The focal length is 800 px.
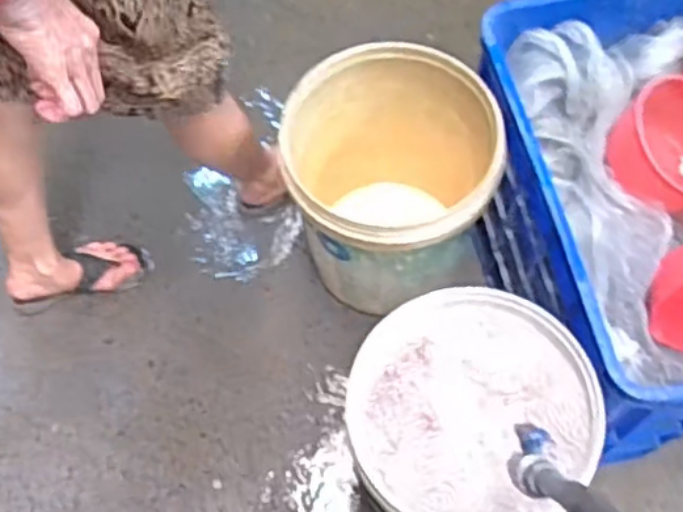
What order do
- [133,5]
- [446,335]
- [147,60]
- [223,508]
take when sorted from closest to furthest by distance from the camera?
[133,5], [147,60], [446,335], [223,508]

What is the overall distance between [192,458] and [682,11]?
1039 millimetres

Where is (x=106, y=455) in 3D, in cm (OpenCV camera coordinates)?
(-39.0, 33.2, 130.7)

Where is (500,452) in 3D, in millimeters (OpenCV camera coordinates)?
(195, 244, 972)

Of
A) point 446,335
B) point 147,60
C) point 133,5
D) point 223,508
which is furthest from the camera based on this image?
point 223,508

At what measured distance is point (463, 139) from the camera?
1245 mm

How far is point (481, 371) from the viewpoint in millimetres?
1028

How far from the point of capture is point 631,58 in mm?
1244

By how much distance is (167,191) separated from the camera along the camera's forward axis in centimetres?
154.0

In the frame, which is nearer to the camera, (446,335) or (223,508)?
(446,335)

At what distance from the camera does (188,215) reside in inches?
60.42

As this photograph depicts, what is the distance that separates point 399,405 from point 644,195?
0.469m

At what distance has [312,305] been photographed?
139.8 cm

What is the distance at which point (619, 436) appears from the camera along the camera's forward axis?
1.091 metres

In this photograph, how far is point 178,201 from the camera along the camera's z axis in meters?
1.540

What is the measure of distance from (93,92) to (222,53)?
0.365 m

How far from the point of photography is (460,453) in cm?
98.2

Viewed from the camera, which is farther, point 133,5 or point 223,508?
point 223,508

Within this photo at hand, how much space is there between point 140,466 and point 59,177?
1.913 feet

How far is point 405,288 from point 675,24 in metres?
0.566

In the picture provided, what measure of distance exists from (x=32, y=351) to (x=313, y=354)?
1.624 ft

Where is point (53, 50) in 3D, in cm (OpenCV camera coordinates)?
(-22.2, -15.7, 62.7)
